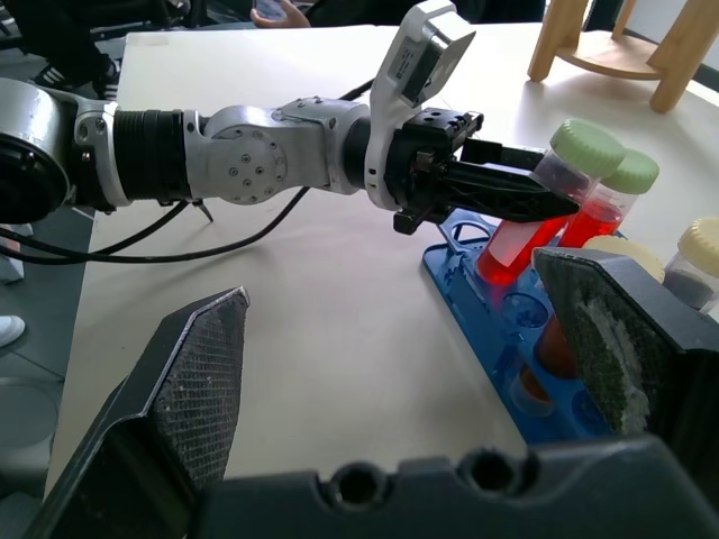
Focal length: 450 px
What's the distance from my viewpoint to the spot at (x=406, y=130)? Round it.
25 cm
What's the distance from my viewpoint to the spot at (x=146, y=237)? Round it.
33 cm
What's the distance from my viewpoint to the spot at (x=127, y=156)? Round it.
26 cm
What's the distance from my viewpoint to the spot at (x=330, y=297)? Round it.
31 cm
What's the distance from my viewpoint to the spot at (x=508, y=120)? Round it.
53 cm
What's the distance from my viewpoint to the spot at (x=103, y=137)? Round it.
25 cm
Give the depth of the spot at (x=397, y=173) relative to the camera. Round it.
26 cm
